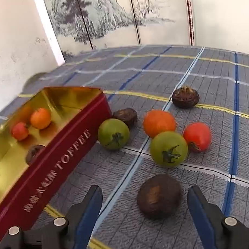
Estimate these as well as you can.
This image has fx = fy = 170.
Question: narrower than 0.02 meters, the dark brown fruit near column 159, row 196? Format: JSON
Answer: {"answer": false}

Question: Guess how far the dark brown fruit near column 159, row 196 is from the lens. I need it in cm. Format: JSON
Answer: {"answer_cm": 12.7}

